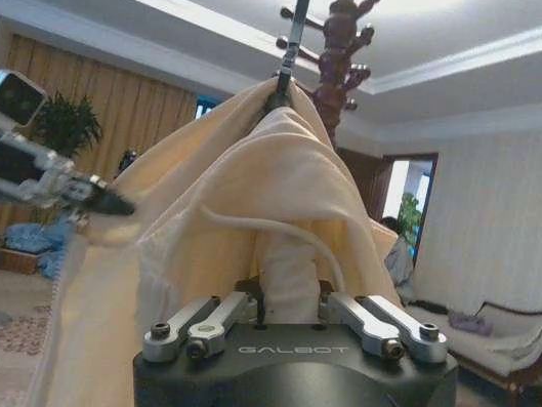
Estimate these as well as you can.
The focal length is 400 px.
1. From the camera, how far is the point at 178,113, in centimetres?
502.1cm
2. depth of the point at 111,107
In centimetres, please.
465.3cm
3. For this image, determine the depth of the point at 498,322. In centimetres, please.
356.9cm
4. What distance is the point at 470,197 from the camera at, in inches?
165.4in
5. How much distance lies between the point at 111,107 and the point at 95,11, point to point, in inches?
46.9in
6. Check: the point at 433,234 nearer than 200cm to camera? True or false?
false
